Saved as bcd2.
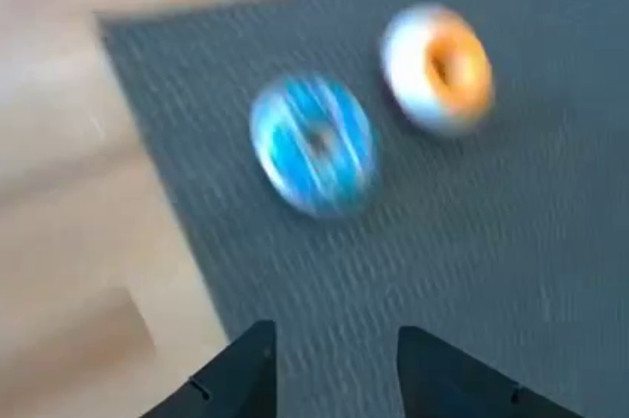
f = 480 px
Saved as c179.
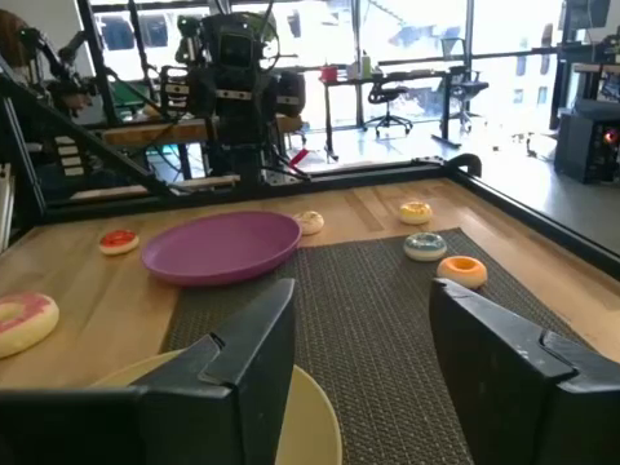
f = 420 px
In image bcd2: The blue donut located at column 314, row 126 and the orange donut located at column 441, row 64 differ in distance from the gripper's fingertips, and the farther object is the orange donut.
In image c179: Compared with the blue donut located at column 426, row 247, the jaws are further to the left in the image.
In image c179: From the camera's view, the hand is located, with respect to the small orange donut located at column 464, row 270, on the left.
